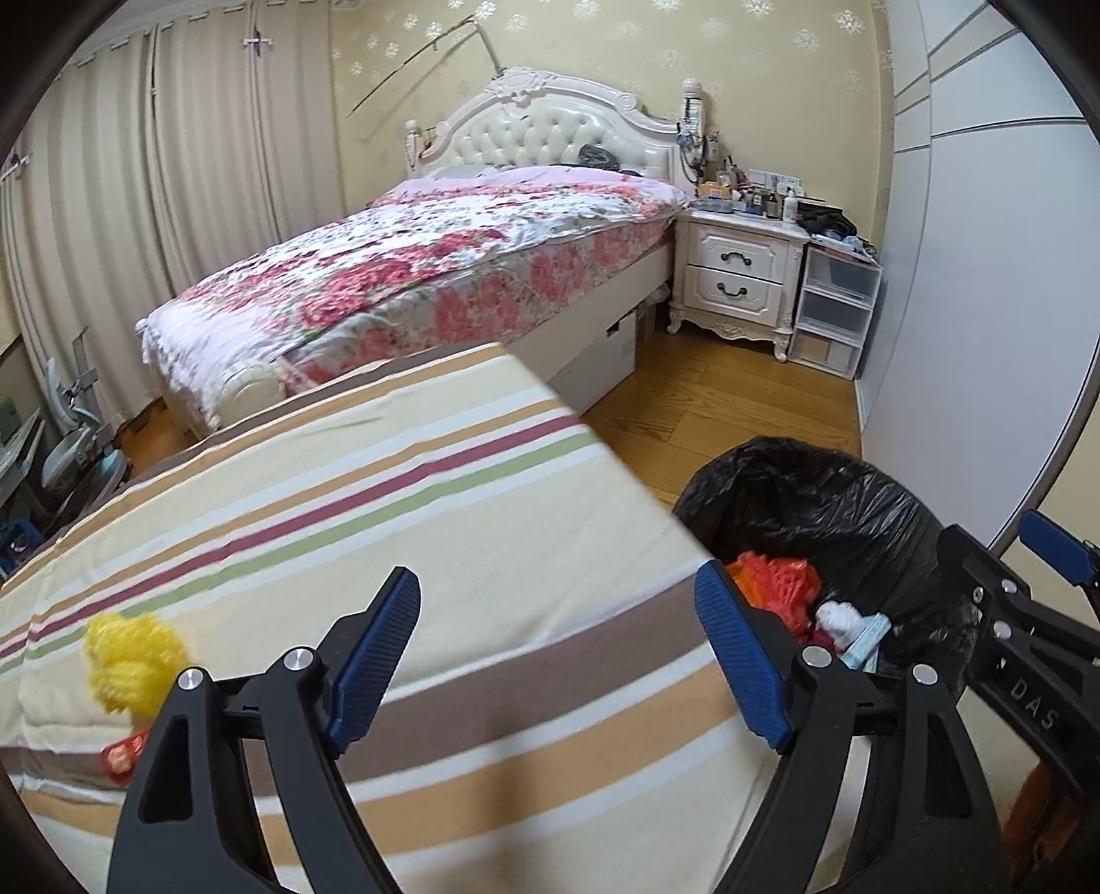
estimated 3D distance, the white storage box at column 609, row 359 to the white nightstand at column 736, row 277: 68.0 centimeters
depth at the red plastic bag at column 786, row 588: 29.2 centimeters
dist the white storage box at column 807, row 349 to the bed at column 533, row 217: 128.1 centimeters
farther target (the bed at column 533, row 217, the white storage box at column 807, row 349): the white storage box
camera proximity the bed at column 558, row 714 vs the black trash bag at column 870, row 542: the bed
